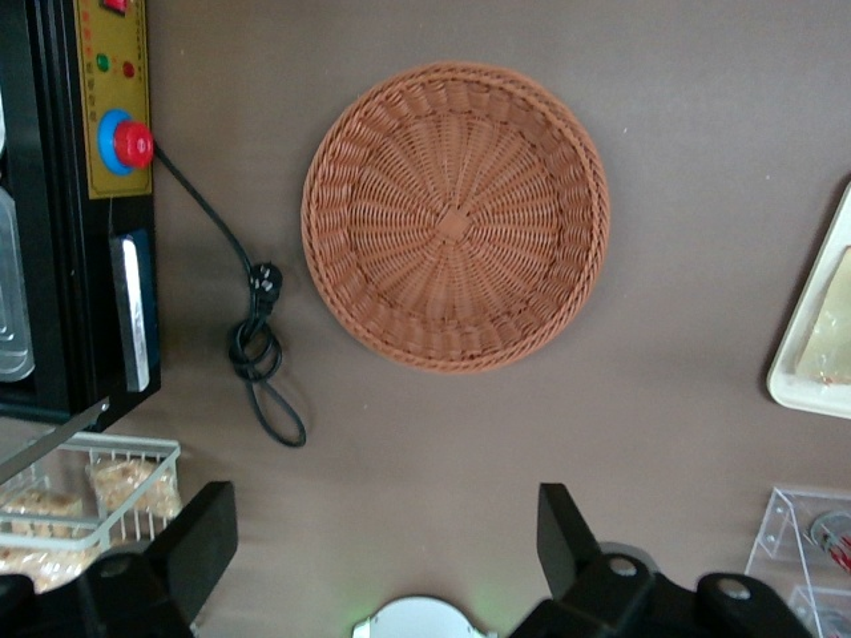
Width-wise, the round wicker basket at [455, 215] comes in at 29.0 centimeters.
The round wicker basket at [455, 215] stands 5.8 centimeters high.
